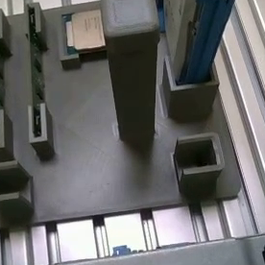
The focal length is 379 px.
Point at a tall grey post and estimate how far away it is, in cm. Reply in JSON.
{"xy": [133, 64], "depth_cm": 22.2}
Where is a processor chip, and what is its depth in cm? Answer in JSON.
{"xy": [83, 31], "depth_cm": 34.9}
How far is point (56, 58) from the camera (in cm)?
35.8
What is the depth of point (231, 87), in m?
0.342
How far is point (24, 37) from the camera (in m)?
0.367
